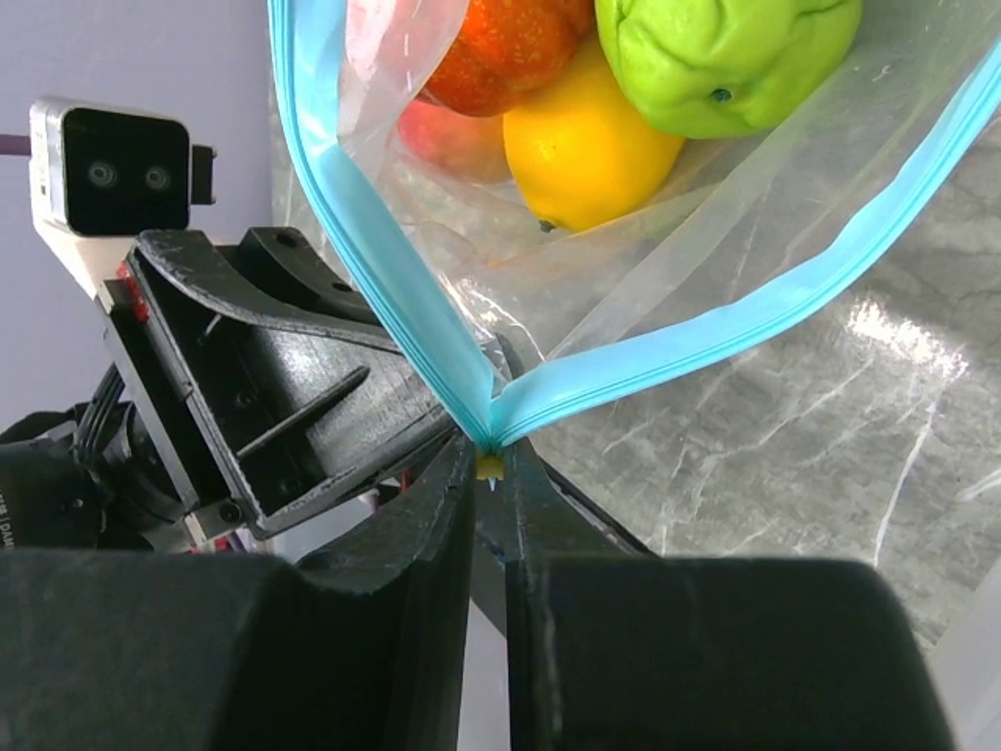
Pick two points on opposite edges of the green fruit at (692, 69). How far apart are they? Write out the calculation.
Real size ≈ 5.9 cm
Endpoints: (612, 69), (834, 69)
Size in the image = 834 − 612 = 222 px
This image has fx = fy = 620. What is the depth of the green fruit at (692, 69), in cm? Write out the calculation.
Depth = focal length × real size ÷ size in the image = 620 × 5.9 ÷ 222 = 16.5 cm
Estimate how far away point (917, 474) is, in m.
0.199
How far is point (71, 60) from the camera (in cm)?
48.8
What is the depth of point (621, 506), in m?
0.311
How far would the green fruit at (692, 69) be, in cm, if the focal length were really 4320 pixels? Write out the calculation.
Depth = focal length × real size ÷ size in the image = 4320 × 5.9 ÷ 222 = 114.8 cm
